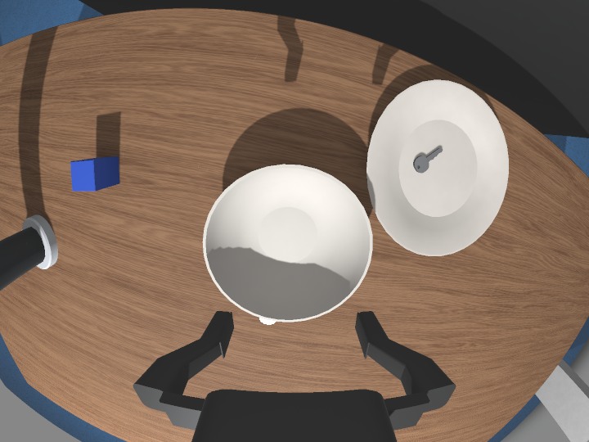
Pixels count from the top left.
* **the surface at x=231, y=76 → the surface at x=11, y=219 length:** 48 cm
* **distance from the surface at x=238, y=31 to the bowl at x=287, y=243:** 24 cm
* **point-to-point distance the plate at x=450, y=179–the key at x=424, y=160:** 5 cm
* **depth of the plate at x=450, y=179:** 27 cm
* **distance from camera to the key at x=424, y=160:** 26 cm
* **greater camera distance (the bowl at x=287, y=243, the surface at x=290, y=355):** the surface at x=290, y=355
